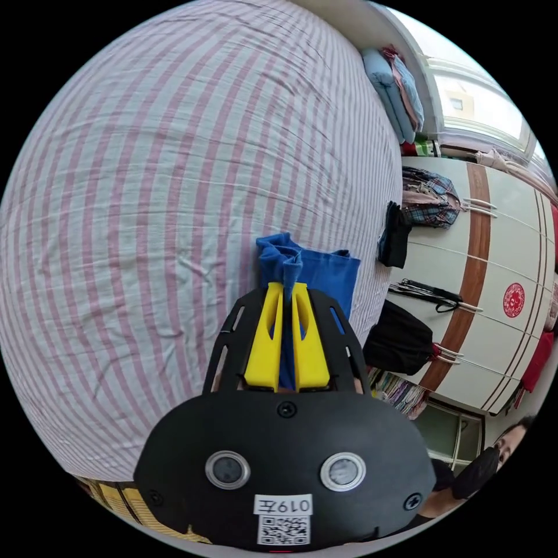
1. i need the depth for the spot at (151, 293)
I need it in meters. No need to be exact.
Close to 0.18 m.
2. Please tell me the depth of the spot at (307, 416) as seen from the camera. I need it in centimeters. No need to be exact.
Depth: 4 cm.
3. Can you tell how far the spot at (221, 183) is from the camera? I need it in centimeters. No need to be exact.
20 cm.
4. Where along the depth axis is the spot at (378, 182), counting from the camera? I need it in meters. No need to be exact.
The depth is 0.56 m.
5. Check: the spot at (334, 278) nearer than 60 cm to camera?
Yes.
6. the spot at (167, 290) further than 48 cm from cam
No.
